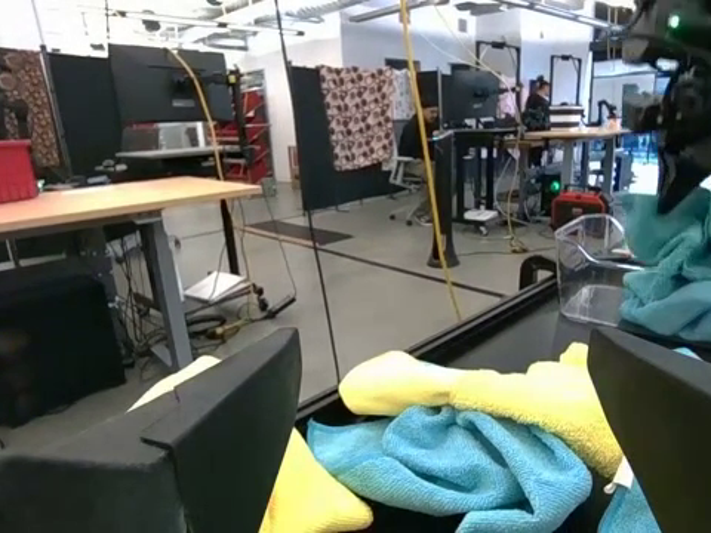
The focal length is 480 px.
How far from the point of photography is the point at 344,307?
9.598ft

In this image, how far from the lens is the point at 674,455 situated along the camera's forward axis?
0.073 m

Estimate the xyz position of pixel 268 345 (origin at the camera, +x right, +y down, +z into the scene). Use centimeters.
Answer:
(-1.7, 1.5, 9.5)

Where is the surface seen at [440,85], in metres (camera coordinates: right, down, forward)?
(0.622, -1.316, 3.443)

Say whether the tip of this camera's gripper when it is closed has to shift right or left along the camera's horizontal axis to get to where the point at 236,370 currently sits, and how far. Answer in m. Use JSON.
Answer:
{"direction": "left", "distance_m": 0.041}

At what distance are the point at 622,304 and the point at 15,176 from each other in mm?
2009

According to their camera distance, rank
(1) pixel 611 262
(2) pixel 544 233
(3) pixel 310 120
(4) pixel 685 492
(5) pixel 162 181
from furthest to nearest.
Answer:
(3) pixel 310 120
(2) pixel 544 233
(5) pixel 162 181
(1) pixel 611 262
(4) pixel 685 492

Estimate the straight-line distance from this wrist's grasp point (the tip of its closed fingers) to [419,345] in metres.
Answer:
0.442

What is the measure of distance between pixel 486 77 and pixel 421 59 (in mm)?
1693

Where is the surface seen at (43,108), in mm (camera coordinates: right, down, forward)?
(-2281, -1161, 3742)

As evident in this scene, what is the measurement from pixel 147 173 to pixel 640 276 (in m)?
2.415

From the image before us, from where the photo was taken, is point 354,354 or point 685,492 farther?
point 354,354

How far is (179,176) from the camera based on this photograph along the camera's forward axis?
2.533 m

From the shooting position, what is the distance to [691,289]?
507mm

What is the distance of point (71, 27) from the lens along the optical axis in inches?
149.44

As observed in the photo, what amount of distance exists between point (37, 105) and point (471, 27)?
392.1cm

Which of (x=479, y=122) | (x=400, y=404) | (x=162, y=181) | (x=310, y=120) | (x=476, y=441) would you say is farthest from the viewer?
(x=310, y=120)

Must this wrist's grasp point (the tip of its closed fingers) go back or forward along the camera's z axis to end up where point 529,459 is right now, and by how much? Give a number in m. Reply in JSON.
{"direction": "forward", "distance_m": 0.169}

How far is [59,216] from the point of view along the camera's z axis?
4.830 ft

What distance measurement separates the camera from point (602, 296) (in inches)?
23.27

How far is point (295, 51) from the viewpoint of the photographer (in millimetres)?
5321

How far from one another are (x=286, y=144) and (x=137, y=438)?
5.680 meters

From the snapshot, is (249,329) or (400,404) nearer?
(400,404)

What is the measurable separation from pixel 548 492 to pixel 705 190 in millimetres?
428

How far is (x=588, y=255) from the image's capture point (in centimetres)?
61.8

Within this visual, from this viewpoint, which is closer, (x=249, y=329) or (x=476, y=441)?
(x=476, y=441)

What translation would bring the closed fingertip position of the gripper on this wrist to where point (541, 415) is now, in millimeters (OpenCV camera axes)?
(100, 77, 192)
